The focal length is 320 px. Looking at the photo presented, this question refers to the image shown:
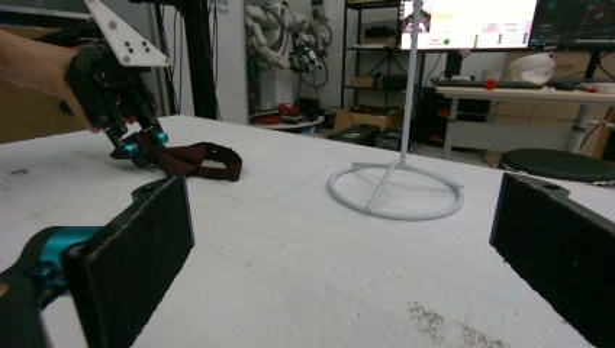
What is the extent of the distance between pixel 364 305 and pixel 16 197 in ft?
1.14

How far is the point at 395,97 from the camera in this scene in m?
3.17

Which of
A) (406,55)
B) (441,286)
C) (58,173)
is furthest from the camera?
(406,55)

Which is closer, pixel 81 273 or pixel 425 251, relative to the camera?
pixel 81 273

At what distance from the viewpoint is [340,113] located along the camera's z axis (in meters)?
2.90

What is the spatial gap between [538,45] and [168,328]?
1.86 meters

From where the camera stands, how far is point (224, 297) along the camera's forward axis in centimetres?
18.5

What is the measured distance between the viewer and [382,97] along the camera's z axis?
3269 mm

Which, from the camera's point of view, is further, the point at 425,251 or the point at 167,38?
the point at 167,38

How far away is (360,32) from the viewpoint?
329.4 centimetres

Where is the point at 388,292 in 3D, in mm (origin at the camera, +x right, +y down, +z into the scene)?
(49, 72, 191)

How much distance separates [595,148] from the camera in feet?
6.53

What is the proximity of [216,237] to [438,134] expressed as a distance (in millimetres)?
2849

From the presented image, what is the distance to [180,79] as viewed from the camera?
1.59 m

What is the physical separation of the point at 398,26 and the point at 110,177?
5.418 ft

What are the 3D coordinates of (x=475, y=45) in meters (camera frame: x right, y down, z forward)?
(0.816, -0.622, 1.525)

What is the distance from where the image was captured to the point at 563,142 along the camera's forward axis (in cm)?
160.1

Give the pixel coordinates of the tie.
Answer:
(193,158)
